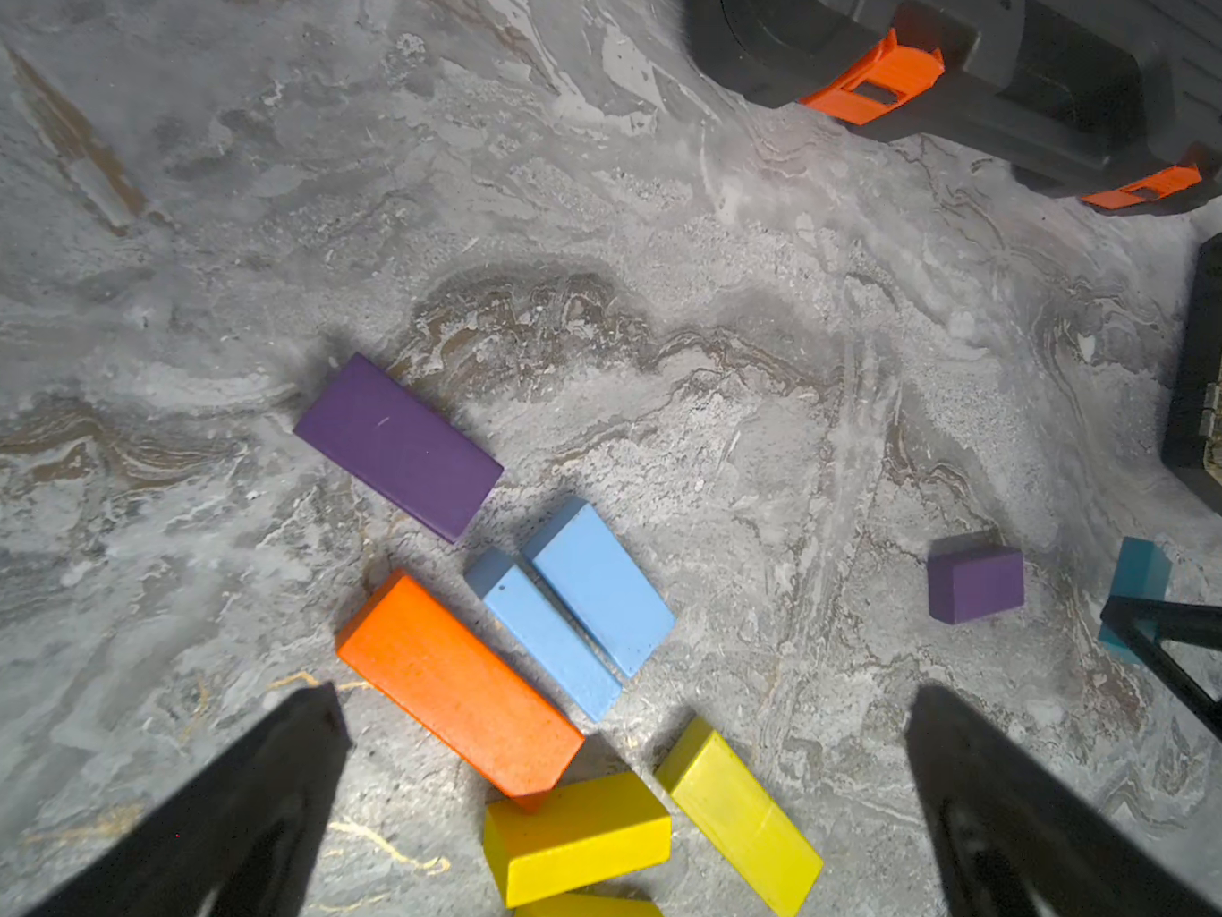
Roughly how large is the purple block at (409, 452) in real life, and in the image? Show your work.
Real size ≈ 5.9 cm
Opposite edges: (324, 391), (481, 504)
Size in the image = √((481 - 324)² + (504 - 391)²) = 193 px
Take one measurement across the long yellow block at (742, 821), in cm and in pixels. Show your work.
Real size ≈ 2.9 cm
Opposite edges: (714, 845), (771, 798)
Size in the image = √((771 - 714)² + (845 - 798)²) = 74 px
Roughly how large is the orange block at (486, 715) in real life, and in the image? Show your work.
Real size ≈ 8.9 cm
Opposite edges: (364, 606), (558, 779)
Size in the image = √((558 - 364)² + (779 - 606)²) = 260 px
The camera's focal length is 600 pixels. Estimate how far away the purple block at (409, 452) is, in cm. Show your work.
Distance from the camera = focal length · real size / size in the image = 600 · 5.9 / 193 = 18.3 cm
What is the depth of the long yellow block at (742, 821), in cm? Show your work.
Distance from the camera = focal length · real size / size in the image = 600 · 2.9 / 74 = 23.5 cm
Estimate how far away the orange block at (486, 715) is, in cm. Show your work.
Distance from the camera = focal length · real size / size in the image = 600 · 8.9 / 260 = 20.5 cm
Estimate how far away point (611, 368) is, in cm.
24.2
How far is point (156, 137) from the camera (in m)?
0.178
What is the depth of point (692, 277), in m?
0.262
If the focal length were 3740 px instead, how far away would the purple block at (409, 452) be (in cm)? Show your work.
Distance from the camera = focal length · real size / size in the image = 3740 · 5.9 / 193 = 114.3 cm
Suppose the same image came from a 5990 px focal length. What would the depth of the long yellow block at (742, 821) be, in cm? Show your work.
Distance from the camera = focal length · real size / size in the image = 5990 · 2.9 / 74 = 234.7 cm
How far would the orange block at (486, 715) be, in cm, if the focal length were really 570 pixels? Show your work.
Distance from the camera = focal length · real size / size in the image = 570 · 8.9 / 260 = 19.5 cm
